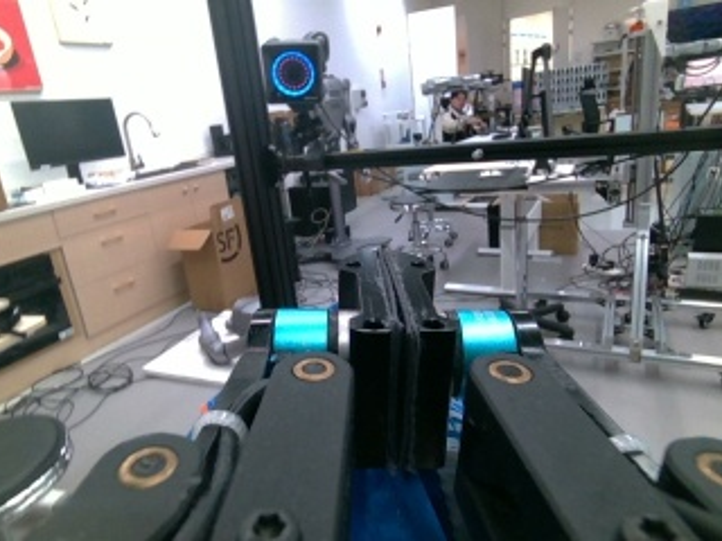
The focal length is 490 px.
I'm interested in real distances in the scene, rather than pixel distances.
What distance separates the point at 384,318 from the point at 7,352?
9.014 ft

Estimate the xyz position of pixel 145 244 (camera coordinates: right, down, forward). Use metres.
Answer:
(-1.290, -0.155, 2.855)

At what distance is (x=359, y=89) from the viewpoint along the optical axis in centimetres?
492.1

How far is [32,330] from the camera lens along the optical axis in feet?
4.242

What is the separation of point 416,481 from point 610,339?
221.8 centimetres

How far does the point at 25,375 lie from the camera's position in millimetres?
2279

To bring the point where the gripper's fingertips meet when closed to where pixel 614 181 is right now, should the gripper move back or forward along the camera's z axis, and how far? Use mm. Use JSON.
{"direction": "forward", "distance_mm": 1549}

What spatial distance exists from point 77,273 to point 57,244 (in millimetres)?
187

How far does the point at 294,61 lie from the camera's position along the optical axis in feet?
3.400

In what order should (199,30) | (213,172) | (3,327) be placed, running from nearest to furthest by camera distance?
1. (3,327)
2. (213,172)
3. (199,30)

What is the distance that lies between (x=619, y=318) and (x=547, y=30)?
11.028 feet

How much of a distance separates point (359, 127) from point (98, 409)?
3.781 meters

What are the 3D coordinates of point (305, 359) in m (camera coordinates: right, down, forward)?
(-0.008, 0.013, 0.073)

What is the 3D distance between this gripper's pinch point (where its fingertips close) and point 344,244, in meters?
3.692

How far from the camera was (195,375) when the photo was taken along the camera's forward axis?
2.197 m

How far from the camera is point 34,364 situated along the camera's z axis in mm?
2313

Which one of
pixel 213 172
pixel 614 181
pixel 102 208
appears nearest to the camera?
pixel 614 181

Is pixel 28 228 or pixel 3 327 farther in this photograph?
pixel 28 228

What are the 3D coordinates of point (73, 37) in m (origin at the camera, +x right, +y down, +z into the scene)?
(-1.697, -1.378, 2.773)

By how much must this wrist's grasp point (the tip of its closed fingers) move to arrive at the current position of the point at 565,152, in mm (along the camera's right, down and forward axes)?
(385, -233, 840)

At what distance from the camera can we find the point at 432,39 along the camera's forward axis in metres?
4.858

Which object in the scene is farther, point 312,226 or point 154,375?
point 312,226

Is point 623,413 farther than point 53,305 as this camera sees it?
No

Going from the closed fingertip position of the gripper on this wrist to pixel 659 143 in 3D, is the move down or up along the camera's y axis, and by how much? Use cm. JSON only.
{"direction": "up", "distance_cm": 23.4}

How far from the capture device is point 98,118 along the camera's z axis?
2.906 metres

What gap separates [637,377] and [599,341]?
0.922 ft

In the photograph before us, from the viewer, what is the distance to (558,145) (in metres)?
0.955
